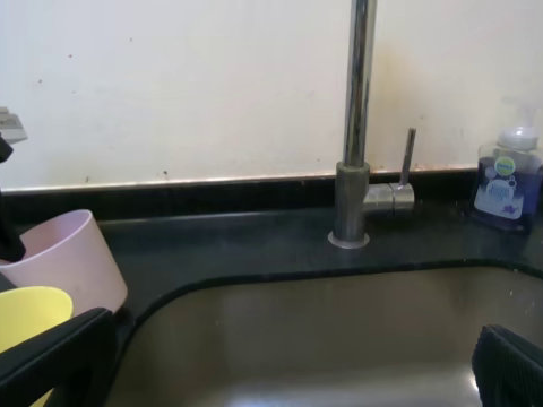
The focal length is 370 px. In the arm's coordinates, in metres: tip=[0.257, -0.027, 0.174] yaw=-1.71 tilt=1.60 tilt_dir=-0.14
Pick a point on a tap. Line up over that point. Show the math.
Tap: pixel (356, 124)
Going straight down, the gripper lands: below the picture
Offset right in the picture ≈ 0.053 m
Offset up in the picture ≈ 0.287 m
Picture right, in the arm's axes = (cos(yaw), sin(yaw)) = (cos(-1.71), sin(-1.71)) = (-0.139, -0.990)
Picture up, in the arm's axes = (-sin(yaw), cos(yaw)) = (0.990, -0.139)
Move = offset right × picture right + offset up × picture up = 0.053 × (-0.139, -0.990) + 0.287 × (0.990, -0.139) = (0.277, -0.092) m
Goal = tip + move = (0.257, -0.027) + (0.277, -0.092) = (0.534, -0.119) m
Distance to move = √(0.277² + (-0.092)²) = 0.292 m
Lined up before the move (within 0.02 m)? 0.292 ≥ 0.02, so no
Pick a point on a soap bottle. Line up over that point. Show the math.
Soap bottle: pixel (511, 180)
Going straight down, the gripper lands: below the picture
Offset right in the picture ≈ 0.234 m
Offset up in the picture ≈ 0.321 m
Picture right, in the arm's axes = (cos(yaw), sin(yaw)) = (cos(-1.71), sin(-1.71)) = (-0.139, -0.990)
Picture up, in the arm's axes = (-sin(yaw), cos(yaw)) = (0.990, -0.139)
Move = offset right × picture right + offset up × picture up = 0.234 × (-0.139, -0.990) + 0.321 × (0.990, -0.139) = (0.285, -0.276) m
Goal = tip + move = (0.257, -0.027) + (0.285, -0.276) = (0.542, -0.303) m
Distance to move = √(0.285² + (-0.276)²) = 0.397 m
Lined up before the move (within 0.02 m)? 0.397 ≥ 0.02, so no
